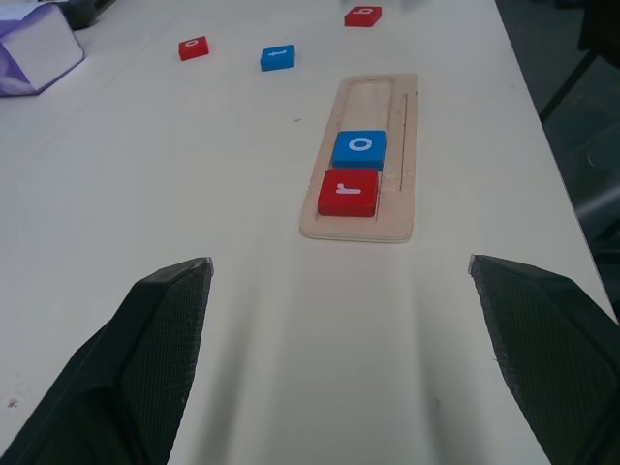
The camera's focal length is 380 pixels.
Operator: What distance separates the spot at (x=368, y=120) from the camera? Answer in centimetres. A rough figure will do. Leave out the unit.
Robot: 25
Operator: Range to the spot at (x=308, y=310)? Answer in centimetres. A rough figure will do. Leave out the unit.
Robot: 16
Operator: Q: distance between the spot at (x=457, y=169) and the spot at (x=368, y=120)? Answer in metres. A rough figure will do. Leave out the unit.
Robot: 0.07
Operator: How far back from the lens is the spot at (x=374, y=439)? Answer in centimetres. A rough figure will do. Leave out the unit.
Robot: 13
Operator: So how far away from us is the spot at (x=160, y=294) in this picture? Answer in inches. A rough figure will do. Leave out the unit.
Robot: 3
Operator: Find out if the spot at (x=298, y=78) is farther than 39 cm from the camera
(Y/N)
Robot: N
